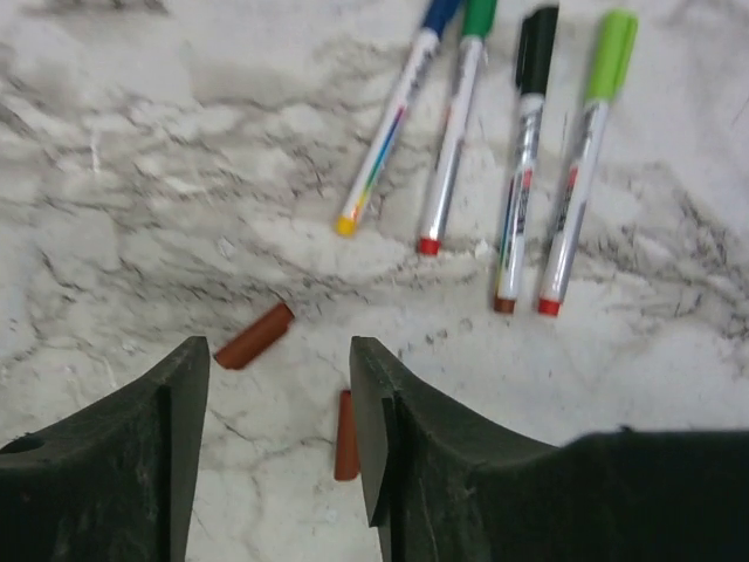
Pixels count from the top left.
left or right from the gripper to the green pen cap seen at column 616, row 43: Right.
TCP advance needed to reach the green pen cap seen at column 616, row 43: 14.3 cm.
